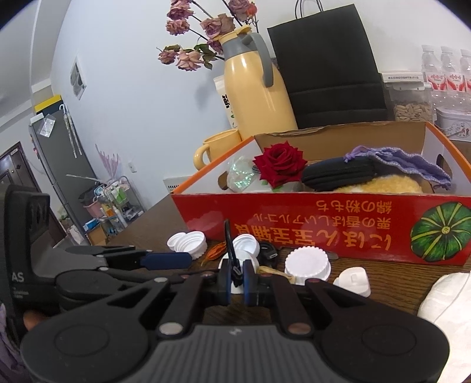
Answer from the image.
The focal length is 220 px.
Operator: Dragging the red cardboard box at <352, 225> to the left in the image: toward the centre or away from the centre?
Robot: toward the centre
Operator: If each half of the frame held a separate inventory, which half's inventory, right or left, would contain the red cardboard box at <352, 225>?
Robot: right
